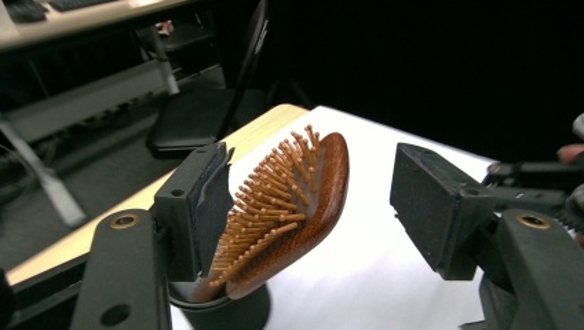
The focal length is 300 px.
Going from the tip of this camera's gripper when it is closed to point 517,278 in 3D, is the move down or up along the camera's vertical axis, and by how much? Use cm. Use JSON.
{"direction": "down", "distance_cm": 2.1}

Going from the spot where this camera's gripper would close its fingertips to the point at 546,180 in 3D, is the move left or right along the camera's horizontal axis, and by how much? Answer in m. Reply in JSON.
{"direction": "right", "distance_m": 0.162}

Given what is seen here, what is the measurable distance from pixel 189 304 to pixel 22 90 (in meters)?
1.807

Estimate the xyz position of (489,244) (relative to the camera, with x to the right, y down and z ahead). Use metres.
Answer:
(0.047, 0.019, 0.071)

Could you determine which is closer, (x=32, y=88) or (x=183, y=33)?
(x=32, y=88)

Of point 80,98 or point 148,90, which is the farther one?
point 148,90

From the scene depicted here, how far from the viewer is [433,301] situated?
0.303 meters

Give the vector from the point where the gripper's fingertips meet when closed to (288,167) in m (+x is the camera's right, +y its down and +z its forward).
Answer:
(-0.012, -0.001, 0.061)

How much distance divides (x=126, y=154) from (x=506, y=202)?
1762 millimetres

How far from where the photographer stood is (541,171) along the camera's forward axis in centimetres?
19.9

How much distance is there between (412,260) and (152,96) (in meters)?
2.184

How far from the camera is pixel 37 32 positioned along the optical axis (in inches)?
33.90

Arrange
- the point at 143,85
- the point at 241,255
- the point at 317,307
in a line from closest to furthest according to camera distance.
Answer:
the point at 241,255 → the point at 317,307 → the point at 143,85

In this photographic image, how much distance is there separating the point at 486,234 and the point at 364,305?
0.868ft

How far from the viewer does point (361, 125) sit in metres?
0.550

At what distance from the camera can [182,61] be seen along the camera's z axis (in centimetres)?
221.7

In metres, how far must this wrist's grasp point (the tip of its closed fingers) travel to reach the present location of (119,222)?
0.066

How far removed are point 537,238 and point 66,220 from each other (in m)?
1.528

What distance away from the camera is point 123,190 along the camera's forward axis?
1.397 meters

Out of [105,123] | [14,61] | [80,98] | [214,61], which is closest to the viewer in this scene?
[14,61]

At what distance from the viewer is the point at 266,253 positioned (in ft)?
0.547

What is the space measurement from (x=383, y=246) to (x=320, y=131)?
0.256 meters

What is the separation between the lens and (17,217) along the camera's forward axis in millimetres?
1292

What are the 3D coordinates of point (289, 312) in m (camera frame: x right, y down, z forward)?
(-0.002, 0.151, 0.304)

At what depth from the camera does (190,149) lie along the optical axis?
919 millimetres

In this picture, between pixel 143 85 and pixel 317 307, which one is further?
pixel 143 85

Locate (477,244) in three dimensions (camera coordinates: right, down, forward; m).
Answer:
(0.047, 0.020, 0.076)
